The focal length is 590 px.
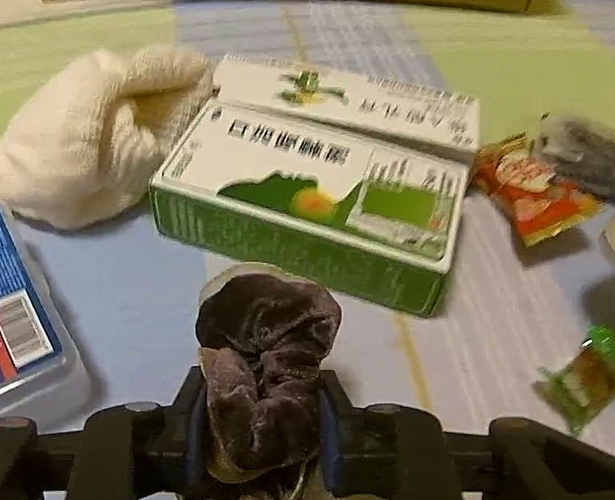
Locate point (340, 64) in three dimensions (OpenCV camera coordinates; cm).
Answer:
(1.9, -10.3, 32.0)

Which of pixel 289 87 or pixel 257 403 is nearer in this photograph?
pixel 257 403

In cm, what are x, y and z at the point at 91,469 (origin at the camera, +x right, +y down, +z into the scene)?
(-3.1, 3.2, 7.8)

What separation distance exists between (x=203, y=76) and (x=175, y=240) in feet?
0.235

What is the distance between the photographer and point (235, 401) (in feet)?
0.410

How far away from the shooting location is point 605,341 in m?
0.205

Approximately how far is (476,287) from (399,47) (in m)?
0.169

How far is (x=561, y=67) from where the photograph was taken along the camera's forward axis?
342mm

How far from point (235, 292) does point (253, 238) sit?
76 millimetres

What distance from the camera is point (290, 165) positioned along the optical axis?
0.225 m

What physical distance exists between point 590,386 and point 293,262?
121 millimetres

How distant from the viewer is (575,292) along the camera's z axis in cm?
23.7

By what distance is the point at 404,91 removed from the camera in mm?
263

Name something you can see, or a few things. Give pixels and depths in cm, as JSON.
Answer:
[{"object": "red snack packet", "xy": [531, 191], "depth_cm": 24.1}, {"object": "dark purple velvet scrunchie", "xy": [263, 370], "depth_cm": 13.4}, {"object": "dark packet", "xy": [601, 158], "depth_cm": 25.7}, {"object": "green candy", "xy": [588, 376], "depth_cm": 19.8}, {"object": "white rolled cloth", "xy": [91, 138], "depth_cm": 20.5}]

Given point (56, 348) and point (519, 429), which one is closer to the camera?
point (519, 429)

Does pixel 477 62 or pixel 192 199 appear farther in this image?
pixel 477 62

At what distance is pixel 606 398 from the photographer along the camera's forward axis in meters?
0.199

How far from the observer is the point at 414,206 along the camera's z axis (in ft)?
0.711
